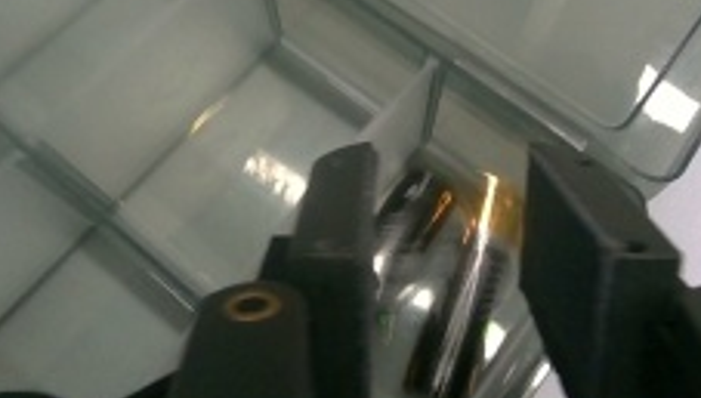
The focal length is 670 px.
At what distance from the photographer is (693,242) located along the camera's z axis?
6.29 inches

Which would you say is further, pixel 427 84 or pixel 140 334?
pixel 140 334

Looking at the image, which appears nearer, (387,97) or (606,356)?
(606,356)

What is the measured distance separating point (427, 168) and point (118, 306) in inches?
3.13

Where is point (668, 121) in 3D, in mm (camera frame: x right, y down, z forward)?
(82, -20, 168)

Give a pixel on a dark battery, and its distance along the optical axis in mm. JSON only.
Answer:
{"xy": [461, 297], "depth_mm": 155}

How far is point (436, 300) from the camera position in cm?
15.5

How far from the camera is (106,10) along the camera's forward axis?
0.607 ft

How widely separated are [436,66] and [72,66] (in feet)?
0.337

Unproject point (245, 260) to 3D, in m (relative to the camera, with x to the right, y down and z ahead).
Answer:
(-0.025, 0.014, 0.161)

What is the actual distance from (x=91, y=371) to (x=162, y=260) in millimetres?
28

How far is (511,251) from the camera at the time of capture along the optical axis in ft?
0.523

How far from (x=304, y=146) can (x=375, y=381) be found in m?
0.060

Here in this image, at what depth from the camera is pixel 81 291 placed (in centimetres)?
16.0

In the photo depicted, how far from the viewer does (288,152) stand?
17.0 cm

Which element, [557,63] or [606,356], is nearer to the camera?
[606,356]

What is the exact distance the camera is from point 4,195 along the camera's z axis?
131 millimetres

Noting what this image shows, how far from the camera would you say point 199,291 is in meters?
0.159
